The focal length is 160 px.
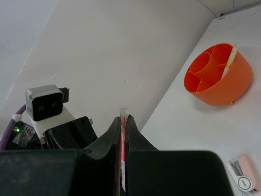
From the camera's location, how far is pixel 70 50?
0.63 metres

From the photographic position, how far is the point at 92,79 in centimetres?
66.8

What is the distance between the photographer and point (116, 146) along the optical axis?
8.0 centimetres

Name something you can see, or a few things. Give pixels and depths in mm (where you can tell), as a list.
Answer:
- pale yellow pen (229,61): 345 mm
- cup (218,81)

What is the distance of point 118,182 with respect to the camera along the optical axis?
72mm

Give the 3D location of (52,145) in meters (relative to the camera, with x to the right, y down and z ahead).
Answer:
(-0.100, 0.059, 0.204)

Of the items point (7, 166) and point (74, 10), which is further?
point (74, 10)

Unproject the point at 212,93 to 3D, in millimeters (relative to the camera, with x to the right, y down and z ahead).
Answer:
(192, -14, 378)

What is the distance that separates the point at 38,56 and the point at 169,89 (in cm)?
54.4

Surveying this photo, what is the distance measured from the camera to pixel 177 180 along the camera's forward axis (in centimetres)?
3.0

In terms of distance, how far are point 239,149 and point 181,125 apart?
7.79 inches

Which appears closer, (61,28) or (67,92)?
(67,92)

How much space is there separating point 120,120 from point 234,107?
1.226 feet

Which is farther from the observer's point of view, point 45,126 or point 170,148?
point 170,148

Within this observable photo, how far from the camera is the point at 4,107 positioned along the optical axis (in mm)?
629

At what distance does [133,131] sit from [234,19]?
25.65 inches

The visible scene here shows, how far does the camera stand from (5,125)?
0.64m

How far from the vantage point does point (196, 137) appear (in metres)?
0.45
